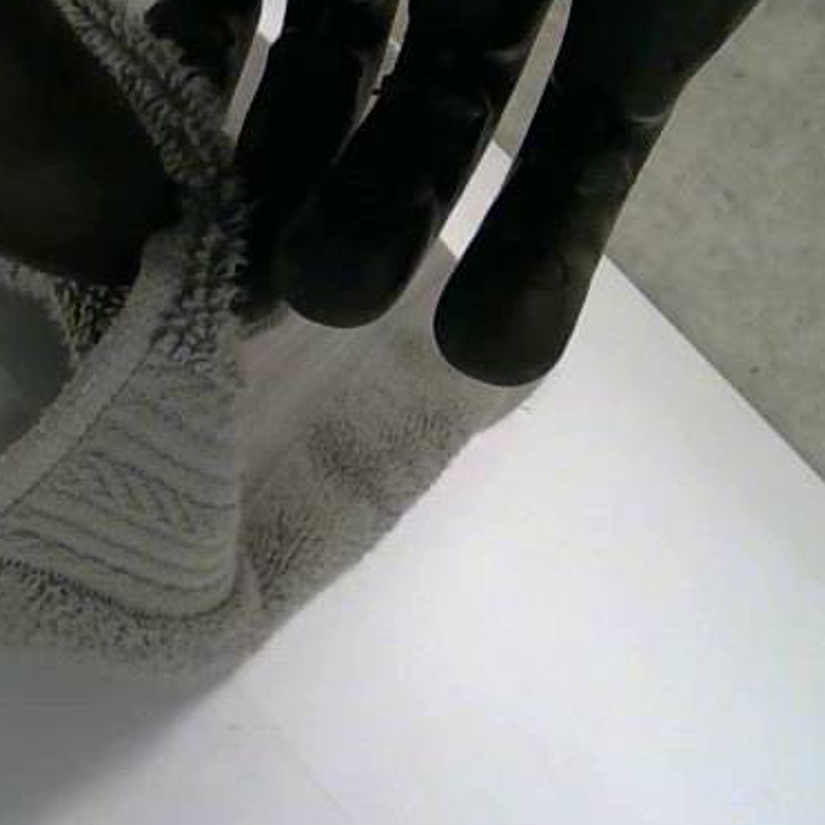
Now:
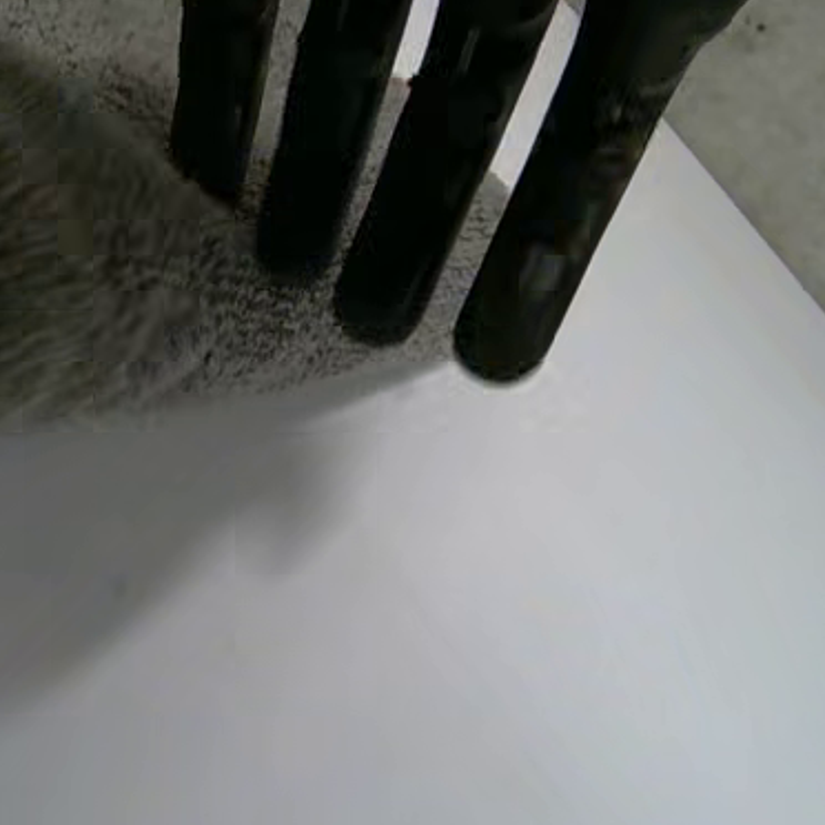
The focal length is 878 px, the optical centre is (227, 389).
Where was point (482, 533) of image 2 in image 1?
[362, 678]
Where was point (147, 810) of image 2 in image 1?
out of view
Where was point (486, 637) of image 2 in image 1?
[366, 789]
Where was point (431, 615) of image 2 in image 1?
[306, 775]
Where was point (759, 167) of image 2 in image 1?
[652, 248]
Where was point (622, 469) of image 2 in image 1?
[512, 584]
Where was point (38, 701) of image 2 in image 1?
out of view
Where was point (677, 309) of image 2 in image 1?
[572, 405]
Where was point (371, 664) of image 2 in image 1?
out of view
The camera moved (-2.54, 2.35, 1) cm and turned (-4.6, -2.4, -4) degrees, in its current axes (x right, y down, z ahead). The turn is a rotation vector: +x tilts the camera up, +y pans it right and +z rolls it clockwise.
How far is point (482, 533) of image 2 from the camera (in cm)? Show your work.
Same point in image 1: (362, 678)
Lens distortion: small
With the camera's turn undone = (362, 678) rotated by (4.6, 2.4, 4) degrees = (379, 613)
Shift in x = 379 - 482 = -103 px
Pixels from centre = 379 - 227 = 152 px
Depth = (focal length * move right - pixels from centre * move ahead) / shift = (878 * (-2.54) - 152 * 1) / (-103) = (-2230.12 - 152) / (-103) = -2382.12 / (-103) = 23.1 cm
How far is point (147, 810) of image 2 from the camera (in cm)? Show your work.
Same point in image 1: out of view, so can't triangulate
Depth ~ 13.7 cm
